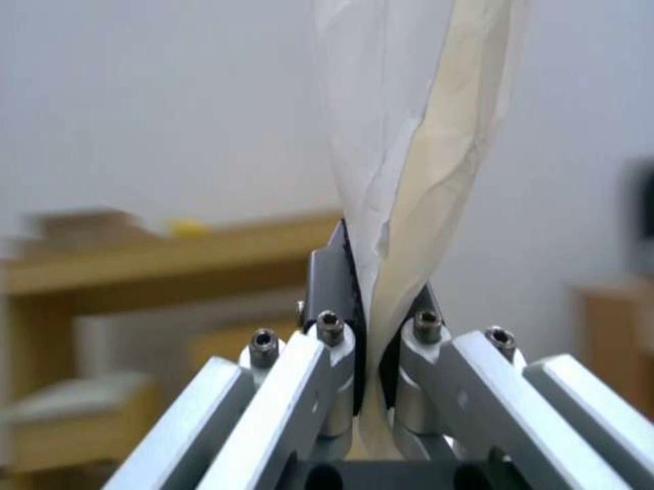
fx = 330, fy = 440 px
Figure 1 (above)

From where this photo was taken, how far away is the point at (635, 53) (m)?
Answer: around 1.54 m
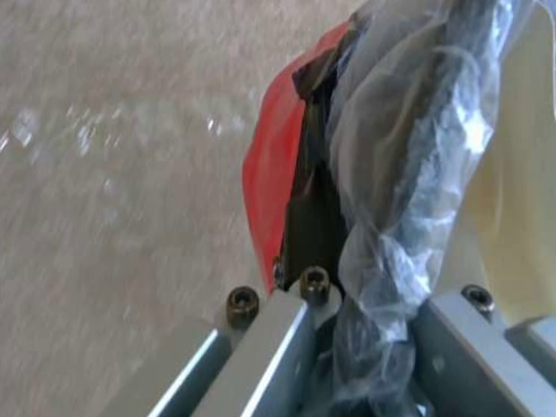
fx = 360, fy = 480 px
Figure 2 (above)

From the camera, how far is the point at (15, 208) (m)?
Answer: around 0.34 m
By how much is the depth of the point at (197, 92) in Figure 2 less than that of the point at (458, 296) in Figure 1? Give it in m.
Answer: 1.12 m
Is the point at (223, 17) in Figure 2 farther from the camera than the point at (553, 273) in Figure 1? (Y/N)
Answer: N
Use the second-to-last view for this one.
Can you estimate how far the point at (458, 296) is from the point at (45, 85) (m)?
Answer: around 2.14 m
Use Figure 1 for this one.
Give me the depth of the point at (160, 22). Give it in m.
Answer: around 1.60 m
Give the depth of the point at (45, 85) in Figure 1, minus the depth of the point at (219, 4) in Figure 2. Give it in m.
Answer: 1.13 m
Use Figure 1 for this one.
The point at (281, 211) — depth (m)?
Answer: around 1.59 m
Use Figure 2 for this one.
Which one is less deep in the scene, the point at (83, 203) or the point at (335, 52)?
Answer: the point at (335, 52)
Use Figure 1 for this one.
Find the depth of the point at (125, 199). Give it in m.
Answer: around 1.64 m
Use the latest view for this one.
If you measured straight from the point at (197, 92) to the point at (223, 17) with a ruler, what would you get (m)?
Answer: around 0.10 m
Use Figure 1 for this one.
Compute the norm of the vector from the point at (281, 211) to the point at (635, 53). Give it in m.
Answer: around 1.73 m
